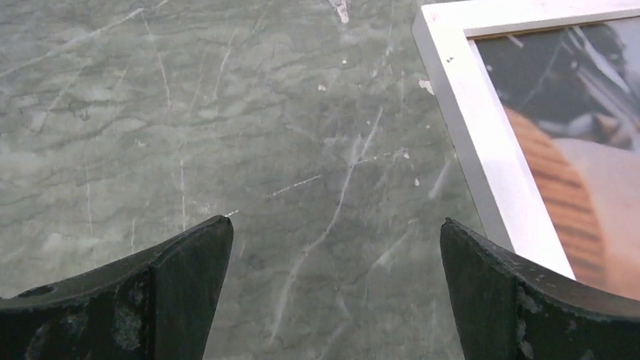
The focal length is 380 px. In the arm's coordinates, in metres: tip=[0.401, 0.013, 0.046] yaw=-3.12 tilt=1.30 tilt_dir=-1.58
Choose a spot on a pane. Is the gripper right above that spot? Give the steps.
Pane: pixel (608, 86)
Where the gripper would land: (329, 243)
Gap right in the image ~ 0.163 m
Gap up in the image ~ 0.098 m
Image right, in the arm's axes = (cos(yaw), sin(yaw)) = (cos(-3.12), sin(-3.12)) = (-1.000, -0.022)
Image up, in the arm's axes = (-sin(yaw), cos(yaw)) = (0.022, -1.000)
Move = gap right * image right + gap up * image up = 0.163 * (-1.000, -0.022) + 0.098 * (0.022, -1.000) = (-0.161, -0.102) m
New position = tip + move = (0.401, 0.013) + (-0.161, -0.102) = (0.240, -0.089) m
Length of the move = sqrt((-0.161)**2 + (-0.102)**2) = 0.191 m
Lined up (within 0.02 m)? 0.191 >= 0.02, so no
